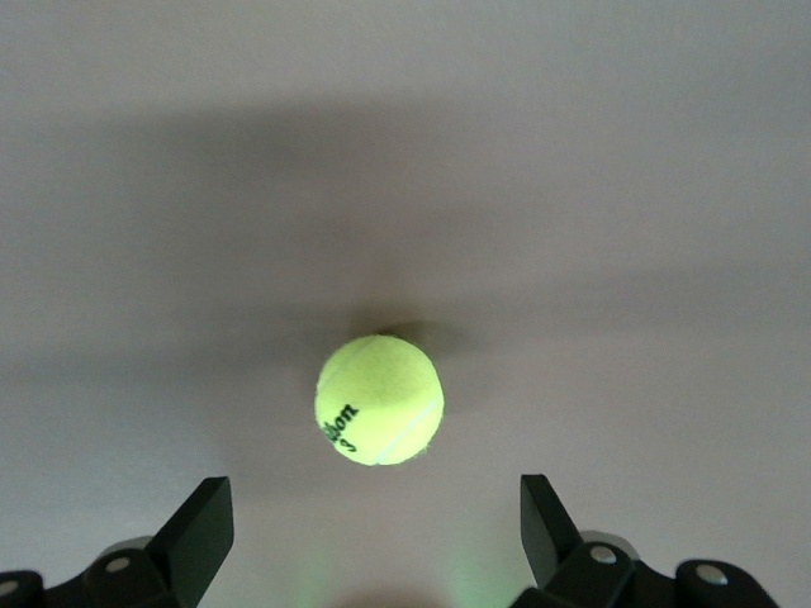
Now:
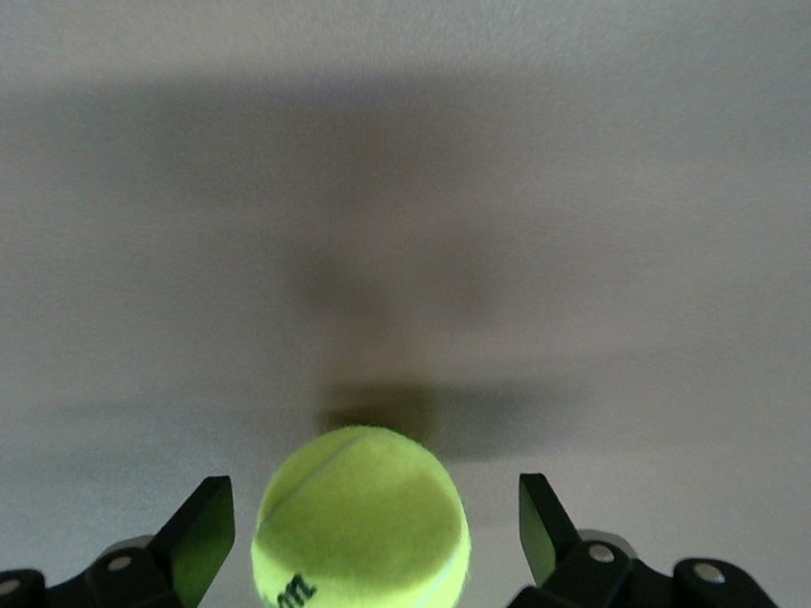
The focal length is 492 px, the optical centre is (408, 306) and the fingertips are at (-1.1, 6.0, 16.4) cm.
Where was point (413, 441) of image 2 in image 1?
[411, 343]
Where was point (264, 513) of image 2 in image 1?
[325, 377]
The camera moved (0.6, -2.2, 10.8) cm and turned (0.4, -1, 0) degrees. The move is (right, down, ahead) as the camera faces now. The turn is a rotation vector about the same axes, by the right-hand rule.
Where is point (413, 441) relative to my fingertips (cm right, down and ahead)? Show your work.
In image 1: (411, 343)
Lens distortion: small
With the camera's turn undone = (411, 343) rotated by (-0.4, 1, 0) degrees = (420, 346)
Shift in y = 346 − 441 = -95 px
Pixels from centre = 346 − 306 = 40 px
Depth = (focal length × move down − pixels from centre × move ahead) ÷ shift = (492 × (-2.2) − 40 × 10.8) ÷ (-95) = (-1082.4 − 432) ÷ (-95) = -1514.4 ÷ (-95) = 15.9 cm
Right of the camera = (x − centre x) × depth ÷ focal length = (413 − 408) × 15.9 ÷ 492 = 0.2 cm
Down from the camera = (y − centre y) × depth ÷ focal length = (441 − 306) × 15.9 ÷ 492 = 4.4 cm
Offset = (right, down, depth) − fingertips = (0.2, 4.4, 15.9) − (-1.1, 6.0, 16.4) = (1.3, -1.6, -0.5) cm
Is that point where the fingertips would close? maybe
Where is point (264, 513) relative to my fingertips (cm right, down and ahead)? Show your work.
In image 1: (325, 377)
Lens distortion: small
With the camera's turn undone = (325, 377) rotated by (-0.4, 1, 0) degrees = (334, 380)
Shift in y = 380 − 513 = -133 px
Pixels from centre = 380 − 306 = 74 px
Depth = (focal length × move down − pixels from centre × move ahead) ÷ shift = (492 × (-2.2) − 74 × 10.8) ÷ (-133) = (-1082.4 − 799.2) ÷ (-133) = -1881.6 ÷ (-133) = 14.1 cm
Right of the camera = (x − centre x) × depth ÷ focal length = (264 − 408) × 14.1 ÷ 492 = -4.1 cm
Down from the camera = (y − centre y) × depth ÷ focal length = (513 − 306) × 14.1 ÷ 492 = 5.9 cm
Offset = (right, down, depth) − fingertips = (-4.1, 5.9, 14.1) − (-1.1, 6.0, 16.4) = (-3.0, -0.1, -2.3) cm
Is that point where the fingertips would close? maybe
